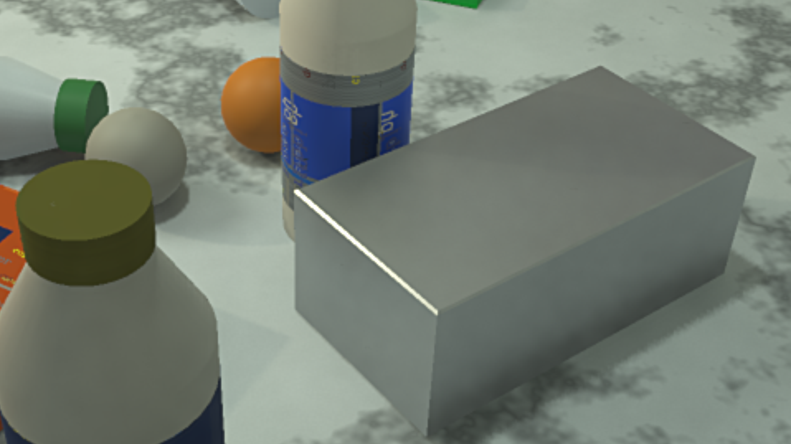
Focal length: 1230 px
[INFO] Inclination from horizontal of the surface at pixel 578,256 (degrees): 90°
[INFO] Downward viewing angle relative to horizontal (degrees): 38°
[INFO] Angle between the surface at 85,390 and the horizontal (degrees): 61°
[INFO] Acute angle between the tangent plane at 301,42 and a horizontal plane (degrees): 90°
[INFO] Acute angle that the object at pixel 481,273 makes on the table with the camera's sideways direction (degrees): 38°
